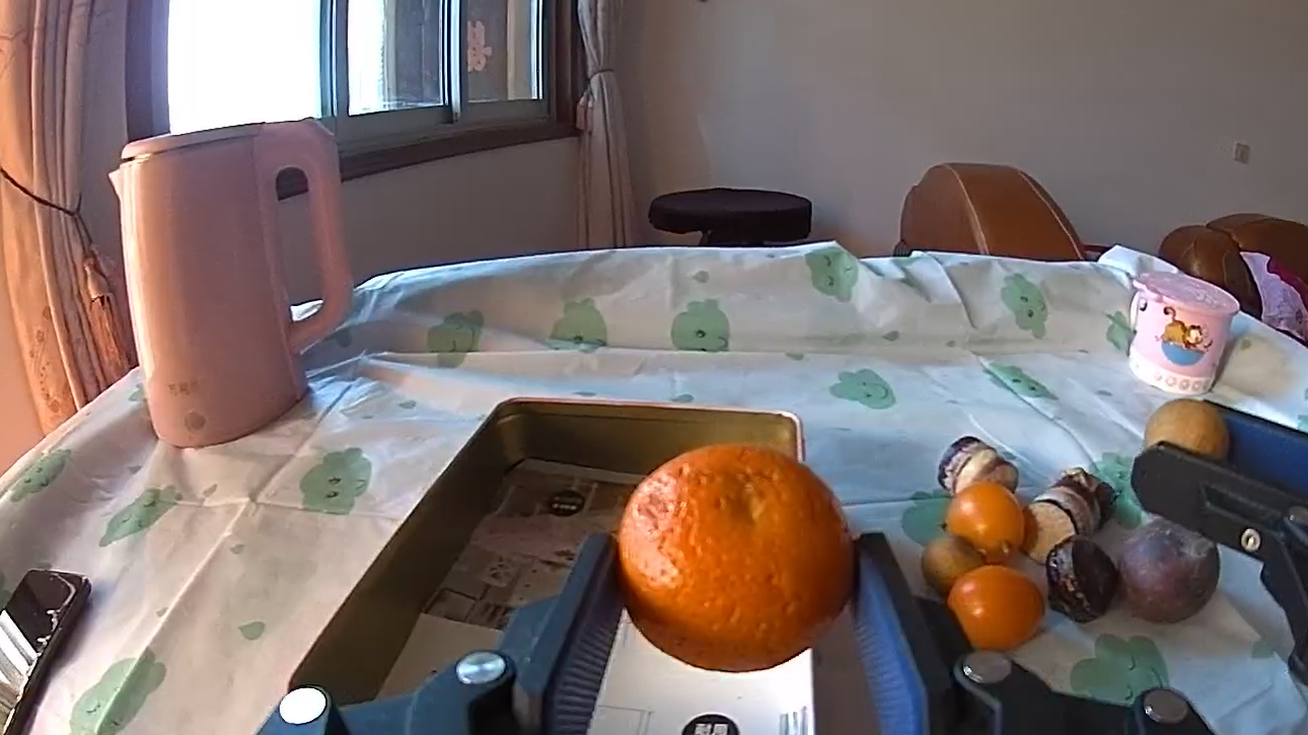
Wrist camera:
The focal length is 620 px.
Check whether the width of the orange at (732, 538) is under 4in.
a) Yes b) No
a) Yes
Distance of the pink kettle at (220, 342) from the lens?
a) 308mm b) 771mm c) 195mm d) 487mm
a) 308mm
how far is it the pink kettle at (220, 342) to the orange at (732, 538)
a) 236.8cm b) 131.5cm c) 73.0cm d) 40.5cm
d) 40.5cm
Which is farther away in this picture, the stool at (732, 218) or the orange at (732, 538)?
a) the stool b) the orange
a) the stool
